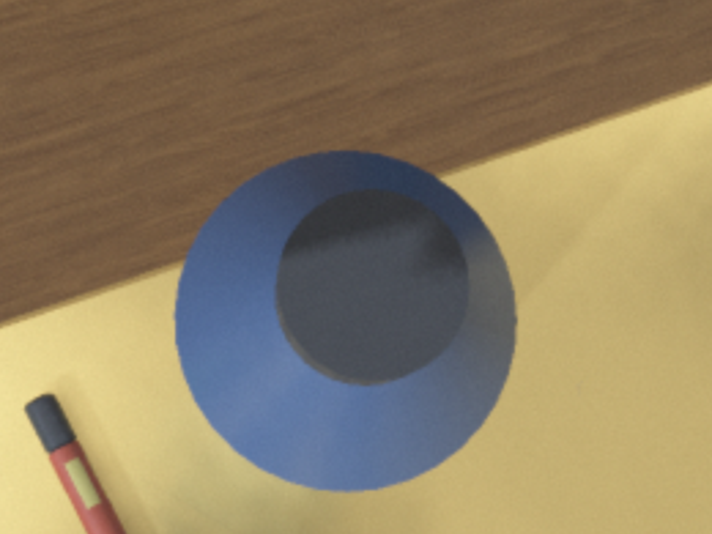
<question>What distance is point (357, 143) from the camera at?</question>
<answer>Roughly 117.1 cm</answer>
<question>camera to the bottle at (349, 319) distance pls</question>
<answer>Roughly 16.1 cm</answer>
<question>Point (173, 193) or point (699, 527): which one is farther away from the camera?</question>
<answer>Point (173, 193)</answer>
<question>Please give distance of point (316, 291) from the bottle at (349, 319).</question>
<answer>Roughly 0.7 cm</answer>
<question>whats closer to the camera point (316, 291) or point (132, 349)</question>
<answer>Point (316, 291)</answer>
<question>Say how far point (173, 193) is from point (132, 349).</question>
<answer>Roughly 86.7 cm</answer>
